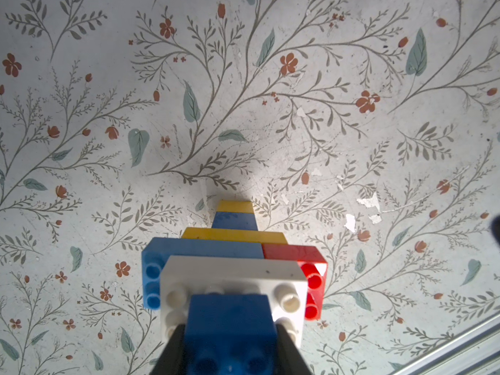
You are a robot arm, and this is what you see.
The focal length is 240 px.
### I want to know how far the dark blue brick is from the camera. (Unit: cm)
7.7 centimetres

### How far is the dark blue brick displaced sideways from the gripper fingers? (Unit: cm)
0.1 centimetres right

